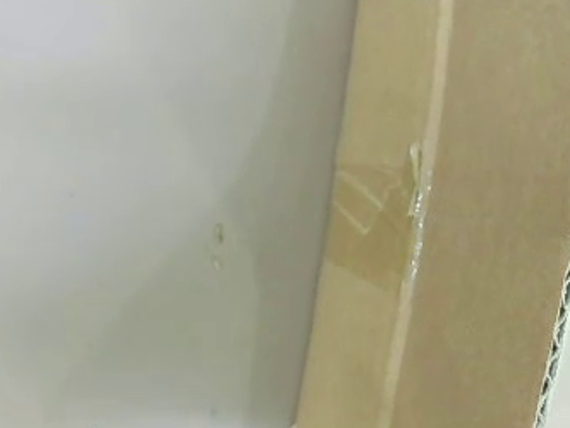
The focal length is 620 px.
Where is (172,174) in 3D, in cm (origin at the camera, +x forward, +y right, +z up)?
(29.5, -5.3, 1.9)

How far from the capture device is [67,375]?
0.935 ft

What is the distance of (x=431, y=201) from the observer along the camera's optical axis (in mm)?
193

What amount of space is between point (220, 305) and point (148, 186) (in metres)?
0.07

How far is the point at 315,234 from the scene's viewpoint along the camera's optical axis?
1.031ft

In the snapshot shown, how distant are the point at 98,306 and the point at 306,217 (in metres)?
0.11

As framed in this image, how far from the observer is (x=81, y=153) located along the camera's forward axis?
283 mm

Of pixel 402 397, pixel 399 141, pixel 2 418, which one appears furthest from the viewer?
pixel 2 418

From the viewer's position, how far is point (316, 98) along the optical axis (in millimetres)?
311

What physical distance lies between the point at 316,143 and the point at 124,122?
95 millimetres

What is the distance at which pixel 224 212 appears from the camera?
302 mm

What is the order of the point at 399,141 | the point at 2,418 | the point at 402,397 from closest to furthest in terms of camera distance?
1. the point at 402,397
2. the point at 399,141
3. the point at 2,418

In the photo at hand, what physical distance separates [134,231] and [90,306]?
4.2cm

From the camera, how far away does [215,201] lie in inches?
11.83

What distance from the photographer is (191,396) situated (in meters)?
0.30

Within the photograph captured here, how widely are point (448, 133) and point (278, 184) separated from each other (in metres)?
0.13

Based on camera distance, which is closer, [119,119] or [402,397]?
[402,397]

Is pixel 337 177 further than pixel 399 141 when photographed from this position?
Yes

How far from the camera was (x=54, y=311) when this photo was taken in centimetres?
28.2

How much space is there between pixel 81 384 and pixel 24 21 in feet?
0.59

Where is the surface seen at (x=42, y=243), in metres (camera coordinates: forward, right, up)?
(0.280, -0.114, -0.012)

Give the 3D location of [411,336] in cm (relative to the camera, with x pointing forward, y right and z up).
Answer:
(19.5, 4.1, -3.8)
